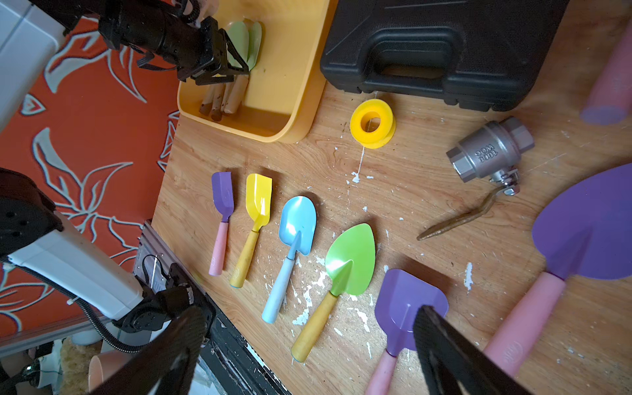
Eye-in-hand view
Question: How far does the hand need to go straight ahead to be even with the metal valve at 489,154, in centimetres? A rough figure will do.
Answer: 15 cm

Question: what's the side-to-side gap from the fingers to the metal valve at 489,154
Report lengths in centimetres. A rough figure will do.
Answer: 18 cm to the right

Question: Looking at the wrist camera feed, what's the up/down separation between the metal valve at 489,154 and the gripper's pointing line, in centimetres? A rough figure will do.
Answer: 2 cm up

